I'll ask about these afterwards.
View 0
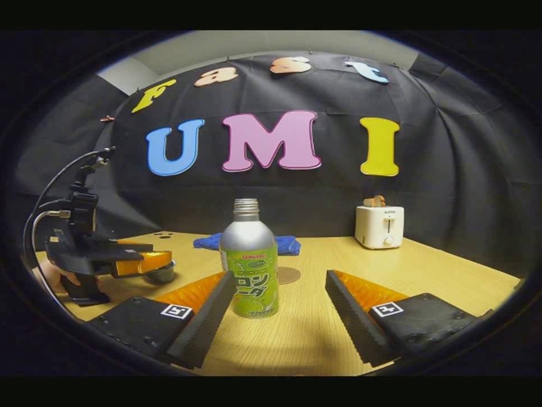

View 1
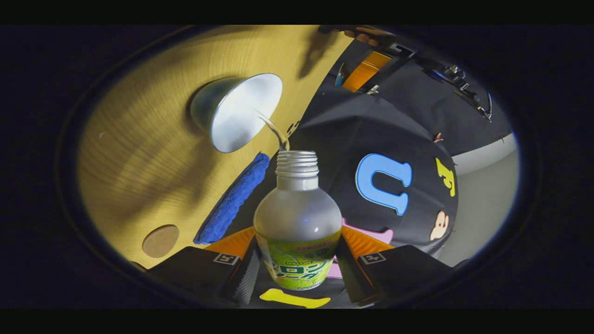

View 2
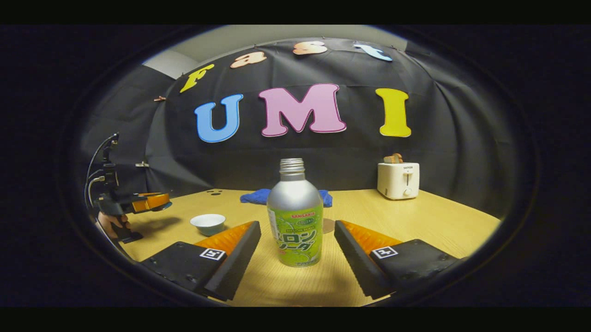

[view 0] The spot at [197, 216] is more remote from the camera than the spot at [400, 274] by 44.1 cm.
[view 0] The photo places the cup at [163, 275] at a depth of 27.1 cm.
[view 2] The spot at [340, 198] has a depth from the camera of 54.7 cm.
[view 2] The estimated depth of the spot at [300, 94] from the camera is 57.2 cm.
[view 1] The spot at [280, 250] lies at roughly 8.2 cm from the camera.
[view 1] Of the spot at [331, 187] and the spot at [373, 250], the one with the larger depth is the spot at [331, 187].
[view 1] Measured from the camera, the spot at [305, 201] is 8.7 cm away.
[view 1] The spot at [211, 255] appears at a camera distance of 6.6 cm.
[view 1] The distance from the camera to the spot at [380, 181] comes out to 53.8 cm.
